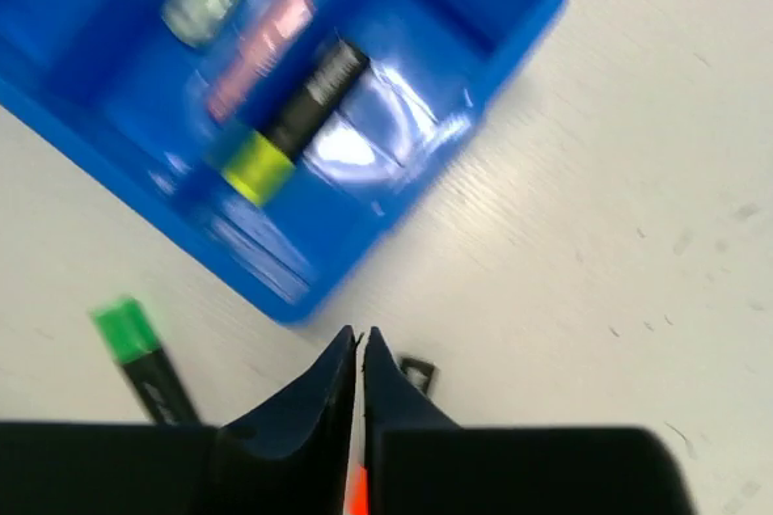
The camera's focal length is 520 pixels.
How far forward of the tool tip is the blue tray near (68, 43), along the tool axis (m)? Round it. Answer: around 0.16 m
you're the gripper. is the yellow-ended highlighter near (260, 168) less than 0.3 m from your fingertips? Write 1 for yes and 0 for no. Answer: 1
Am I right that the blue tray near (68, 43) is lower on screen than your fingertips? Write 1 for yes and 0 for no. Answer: 0
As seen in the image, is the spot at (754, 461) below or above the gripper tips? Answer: below
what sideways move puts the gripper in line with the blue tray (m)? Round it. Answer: left by 0.14 m
